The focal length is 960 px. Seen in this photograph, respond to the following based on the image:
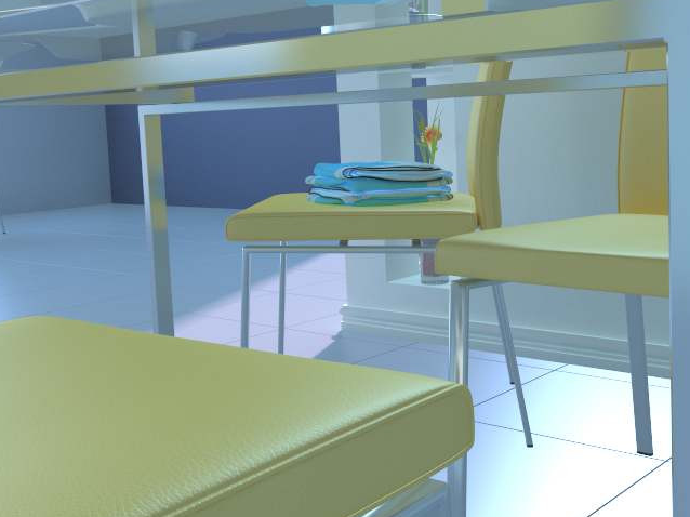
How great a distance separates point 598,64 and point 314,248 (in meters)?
0.74

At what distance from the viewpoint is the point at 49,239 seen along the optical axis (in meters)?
4.71

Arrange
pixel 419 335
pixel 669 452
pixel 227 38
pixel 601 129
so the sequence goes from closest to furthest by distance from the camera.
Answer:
pixel 227 38, pixel 669 452, pixel 601 129, pixel 419 335

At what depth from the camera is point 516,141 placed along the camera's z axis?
199cm

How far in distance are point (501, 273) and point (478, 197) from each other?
456mm

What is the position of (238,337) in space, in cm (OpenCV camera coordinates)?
(-26, 19, 236)

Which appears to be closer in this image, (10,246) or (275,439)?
(275,439)

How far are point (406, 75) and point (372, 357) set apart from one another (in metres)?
0.69

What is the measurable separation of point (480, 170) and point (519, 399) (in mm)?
358

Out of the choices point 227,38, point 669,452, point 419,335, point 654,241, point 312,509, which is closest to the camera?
point 312,509

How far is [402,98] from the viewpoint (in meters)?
1.17

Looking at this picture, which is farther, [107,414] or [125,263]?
[125,263]

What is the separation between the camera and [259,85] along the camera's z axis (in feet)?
18.6

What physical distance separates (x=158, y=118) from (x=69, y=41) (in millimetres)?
901

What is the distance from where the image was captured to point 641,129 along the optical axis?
1.29 m

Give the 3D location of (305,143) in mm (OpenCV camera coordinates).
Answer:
(-225, -659, 5464)

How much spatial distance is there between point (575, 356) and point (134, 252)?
2.53 metres

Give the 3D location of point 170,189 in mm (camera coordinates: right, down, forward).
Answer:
(-1151, -455, 6354)

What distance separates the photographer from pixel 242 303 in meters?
1.50

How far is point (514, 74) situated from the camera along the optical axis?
1966mm

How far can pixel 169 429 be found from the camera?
442mm

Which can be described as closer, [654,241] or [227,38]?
[227,38]

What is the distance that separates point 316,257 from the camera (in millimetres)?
3654
